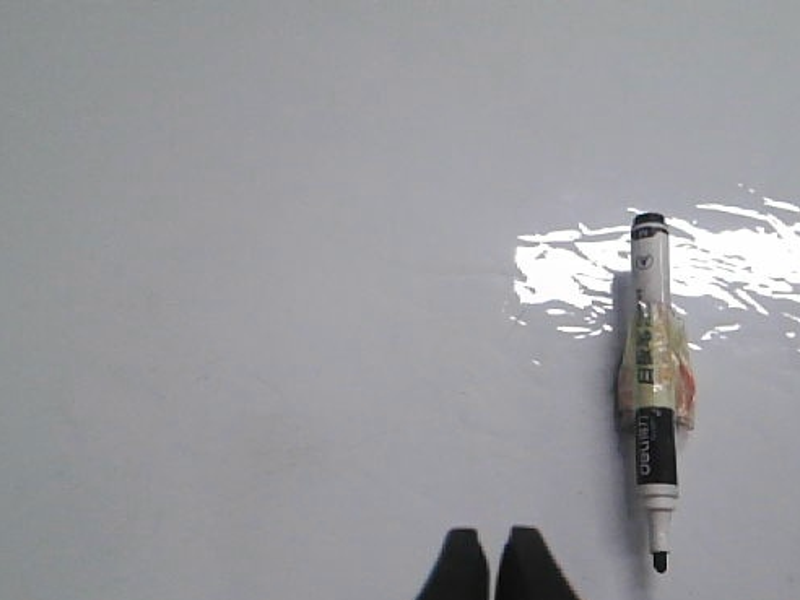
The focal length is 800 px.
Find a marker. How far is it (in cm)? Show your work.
Position in the image: (651, 280)
Endpoints: (648, 213), (662, 571)
Size in pixels = √((662 - 648)² + (571 - 213)²) = 358 px
Real size ≈ 13.6 cm
Depth = focal length · real size / size in pixels = 800 · 13.6 / 358 = 30.4 cm
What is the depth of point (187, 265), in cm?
33.7
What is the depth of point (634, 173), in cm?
36.2
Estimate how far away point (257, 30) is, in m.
0.38
